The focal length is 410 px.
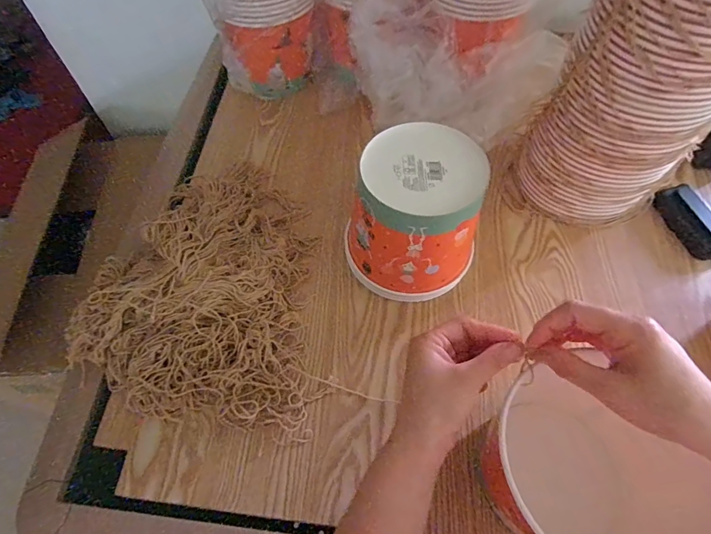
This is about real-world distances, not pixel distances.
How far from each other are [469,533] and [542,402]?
0.478ft

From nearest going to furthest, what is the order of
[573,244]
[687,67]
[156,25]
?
[687,67]
[573,244]
[156,25]

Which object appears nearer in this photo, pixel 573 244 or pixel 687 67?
pixel 687 67

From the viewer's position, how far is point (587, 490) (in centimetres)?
40.9

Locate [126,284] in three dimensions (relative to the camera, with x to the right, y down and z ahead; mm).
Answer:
(-264, 20, 449)

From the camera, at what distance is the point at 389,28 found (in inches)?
22.69

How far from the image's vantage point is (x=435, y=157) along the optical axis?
43.5 cm

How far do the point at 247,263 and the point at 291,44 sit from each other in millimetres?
369

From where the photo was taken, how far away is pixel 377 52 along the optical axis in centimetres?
58.3

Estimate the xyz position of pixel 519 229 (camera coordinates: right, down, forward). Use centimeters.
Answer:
(21.4, -4.9, 55.5)

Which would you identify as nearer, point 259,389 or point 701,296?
point 259,389

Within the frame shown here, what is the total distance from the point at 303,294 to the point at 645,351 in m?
0.336

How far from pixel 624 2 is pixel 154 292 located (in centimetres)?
53.6

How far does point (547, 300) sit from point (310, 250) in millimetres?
296

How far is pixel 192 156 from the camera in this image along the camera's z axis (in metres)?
0.623

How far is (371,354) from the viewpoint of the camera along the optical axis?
1.539 feet

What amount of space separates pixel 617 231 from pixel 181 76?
1.021m

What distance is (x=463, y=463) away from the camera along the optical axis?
41.3cm

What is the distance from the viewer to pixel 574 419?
0.428m

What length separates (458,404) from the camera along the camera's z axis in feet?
1.000

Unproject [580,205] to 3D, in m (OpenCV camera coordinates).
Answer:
(0.279, -0.077, 0.531)

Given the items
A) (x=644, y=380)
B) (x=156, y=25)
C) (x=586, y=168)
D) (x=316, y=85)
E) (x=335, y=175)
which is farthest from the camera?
(x=156, y=25)

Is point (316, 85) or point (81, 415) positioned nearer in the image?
point (81, 415)
